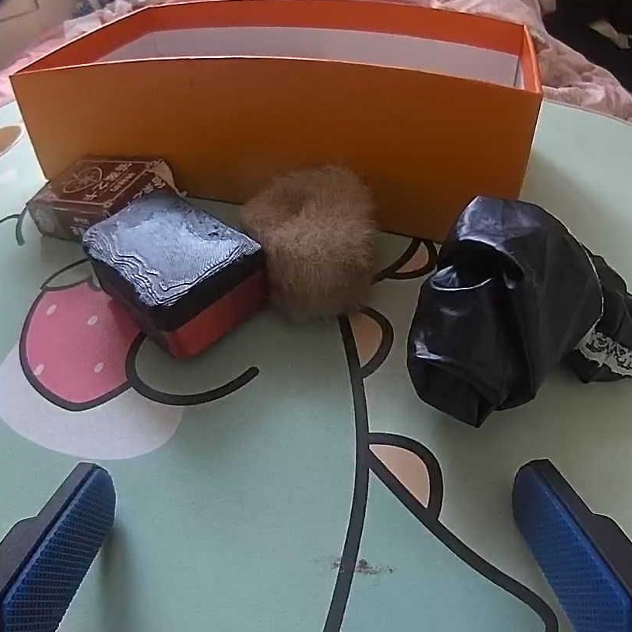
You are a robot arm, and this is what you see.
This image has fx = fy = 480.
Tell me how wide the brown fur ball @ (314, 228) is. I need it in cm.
3.4 centimeters
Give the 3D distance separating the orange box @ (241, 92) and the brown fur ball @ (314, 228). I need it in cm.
6.4 centimeters
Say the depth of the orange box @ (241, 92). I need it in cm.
15.6 centimeters
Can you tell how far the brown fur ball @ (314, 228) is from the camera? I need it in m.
0.138 meters
